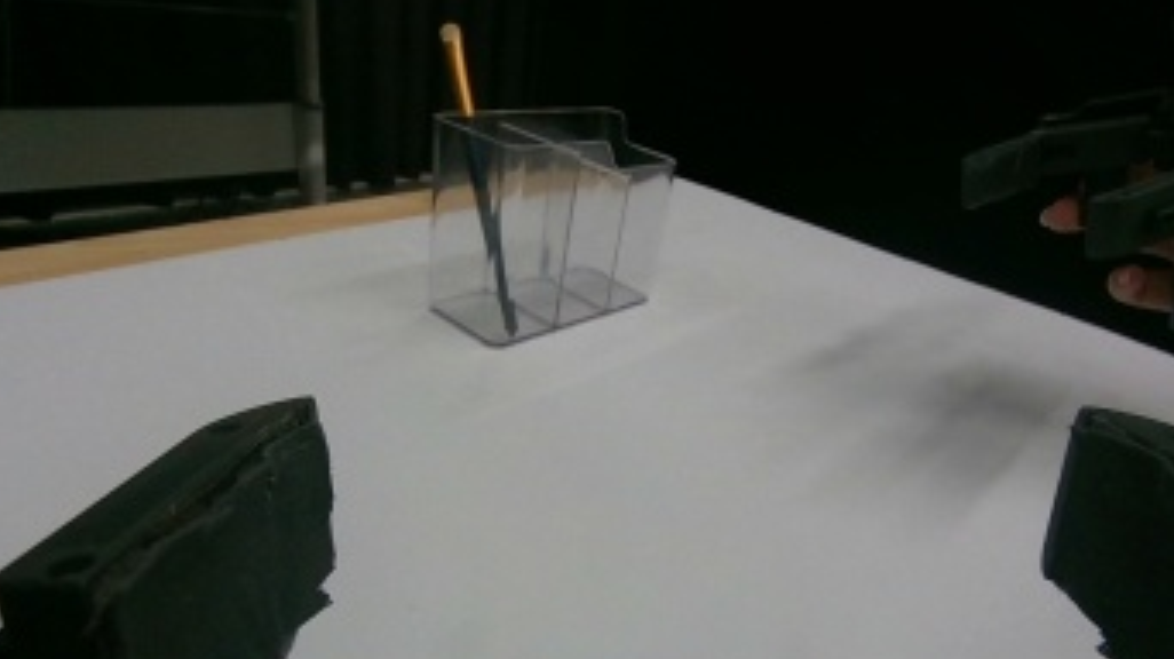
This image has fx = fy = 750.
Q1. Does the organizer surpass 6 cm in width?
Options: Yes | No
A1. Yes

